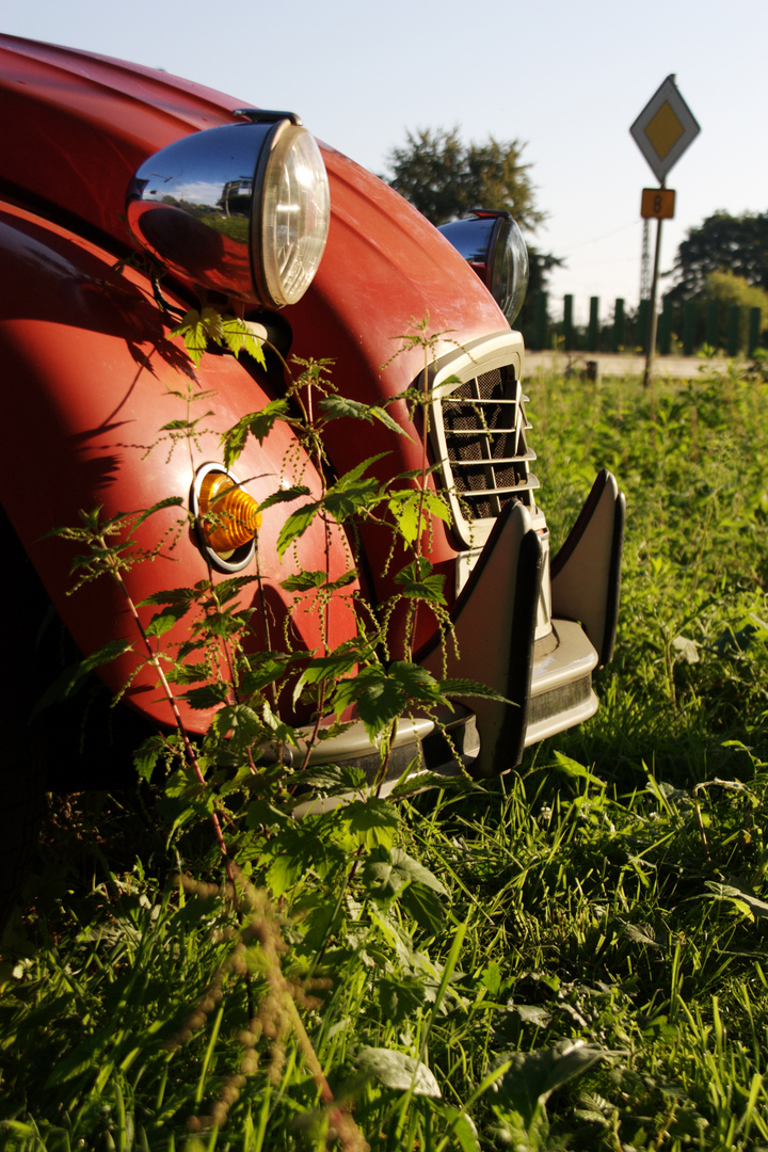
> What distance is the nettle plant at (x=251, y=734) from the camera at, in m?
Approximately 1.16 m.
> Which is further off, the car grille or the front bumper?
The car grille is more distant.
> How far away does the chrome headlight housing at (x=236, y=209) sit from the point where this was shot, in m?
The camera is 1.30 m from the chrome headlight housing at (x=236, y=209).
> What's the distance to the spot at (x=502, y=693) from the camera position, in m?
Looks like 1.41 m.
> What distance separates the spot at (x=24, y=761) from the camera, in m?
Estimated at 1.30 m.
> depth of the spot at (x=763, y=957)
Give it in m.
1.42 m from the camera.
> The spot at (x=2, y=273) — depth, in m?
1.28 m.
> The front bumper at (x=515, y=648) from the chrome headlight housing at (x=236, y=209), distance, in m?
It's about 0.53 m.
